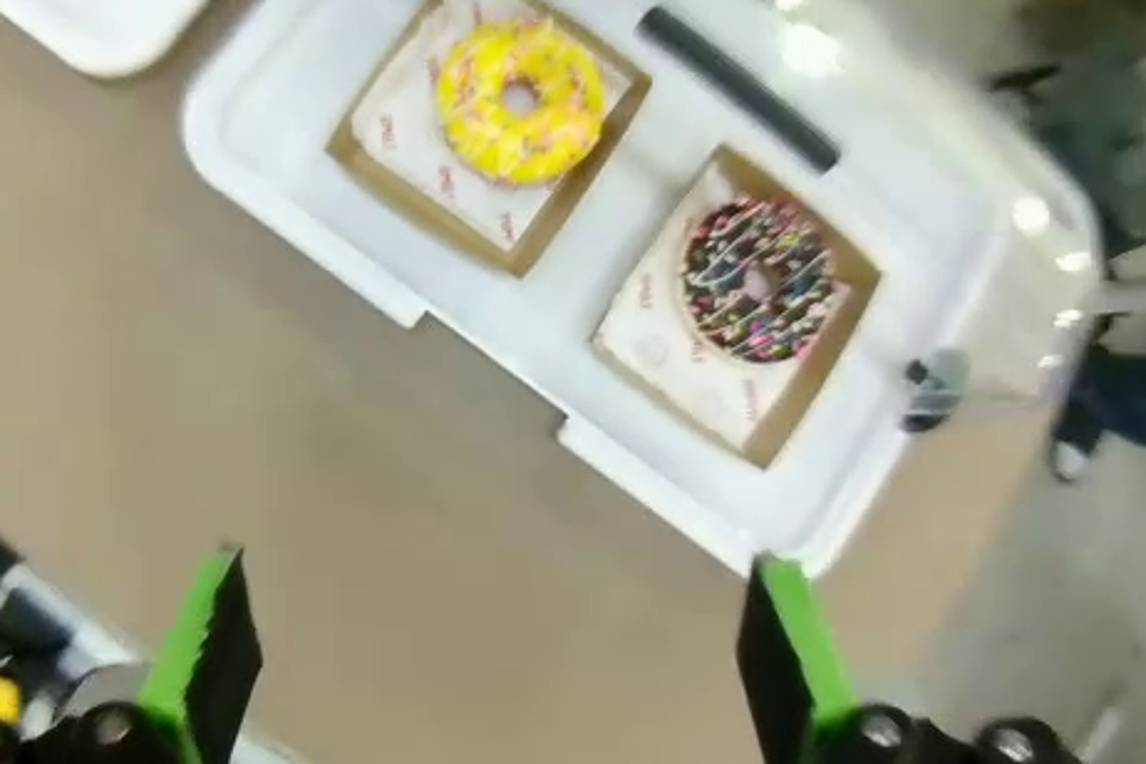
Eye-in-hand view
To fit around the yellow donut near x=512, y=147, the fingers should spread 0.092m.
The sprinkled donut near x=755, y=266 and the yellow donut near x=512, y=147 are 0.150m apart.
